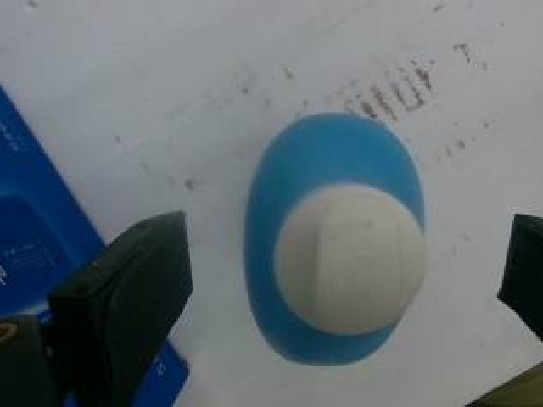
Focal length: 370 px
Of the blue box and the white cap at (x=350, y=251), the shallower in depth is the white cap.
The white cap at (x=350, y=251) is approximately 3 cm in width.
